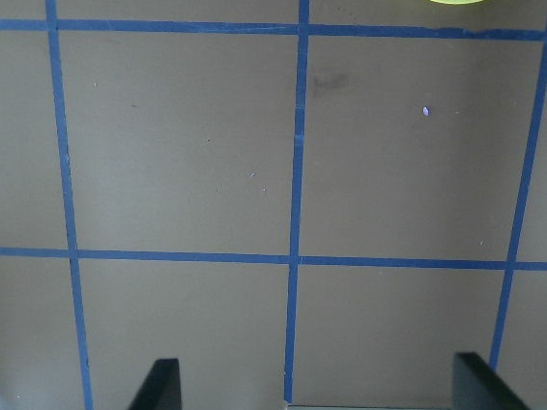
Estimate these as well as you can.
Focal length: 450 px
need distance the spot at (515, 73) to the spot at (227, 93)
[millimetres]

I get 283 mm.

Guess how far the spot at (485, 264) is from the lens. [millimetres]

Estimated at 487 mm.

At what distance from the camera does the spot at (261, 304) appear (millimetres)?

509 mm.

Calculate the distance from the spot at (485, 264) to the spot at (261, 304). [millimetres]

I'd say 252 mm.

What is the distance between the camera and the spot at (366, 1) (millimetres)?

Depth: 417 mm.

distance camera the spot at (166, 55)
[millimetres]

Roughly 436 mm.

